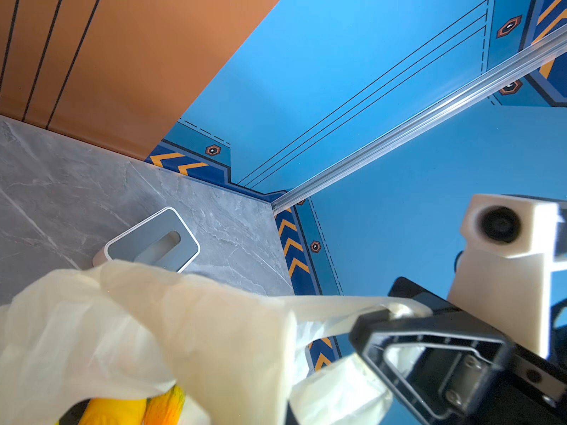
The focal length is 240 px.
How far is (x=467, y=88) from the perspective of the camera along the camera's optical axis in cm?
72.9

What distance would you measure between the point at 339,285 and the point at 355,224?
8.38 inches

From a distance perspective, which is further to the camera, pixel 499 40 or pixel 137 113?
pixel 499 40

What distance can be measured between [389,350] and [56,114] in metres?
0.63

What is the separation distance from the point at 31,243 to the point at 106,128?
261mm

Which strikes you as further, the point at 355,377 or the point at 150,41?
the point at 150,41

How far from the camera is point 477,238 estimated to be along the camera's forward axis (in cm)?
16.6

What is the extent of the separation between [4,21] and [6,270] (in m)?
0.33

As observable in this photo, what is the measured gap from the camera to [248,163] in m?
0.76

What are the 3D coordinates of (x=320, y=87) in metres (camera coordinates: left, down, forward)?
(-0.082, -0.277, 0.574)

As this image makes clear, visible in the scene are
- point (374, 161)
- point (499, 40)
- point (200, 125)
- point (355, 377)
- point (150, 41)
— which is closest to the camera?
point (355, 377)

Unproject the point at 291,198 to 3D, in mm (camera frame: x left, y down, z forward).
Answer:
(-25, -58, 1024)

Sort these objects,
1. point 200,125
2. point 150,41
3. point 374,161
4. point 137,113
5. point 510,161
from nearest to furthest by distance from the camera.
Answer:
1. point 150,41
2. point 137,113
3. point 200,125
4. point 510,161
5. point 374,161

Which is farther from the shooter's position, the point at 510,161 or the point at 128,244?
the point at 510,161

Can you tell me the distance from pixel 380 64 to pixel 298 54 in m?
0.21

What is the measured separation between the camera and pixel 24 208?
0.34 metres

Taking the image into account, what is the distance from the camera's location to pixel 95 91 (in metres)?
0.40

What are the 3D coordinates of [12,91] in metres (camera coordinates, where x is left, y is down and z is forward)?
(0.471, -0.197, 0.355)

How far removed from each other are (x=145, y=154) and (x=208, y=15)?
35.7 cm

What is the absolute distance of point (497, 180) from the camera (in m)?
0.70

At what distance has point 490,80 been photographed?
2.330ft

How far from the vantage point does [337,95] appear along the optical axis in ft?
2.02

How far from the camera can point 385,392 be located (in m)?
0.15
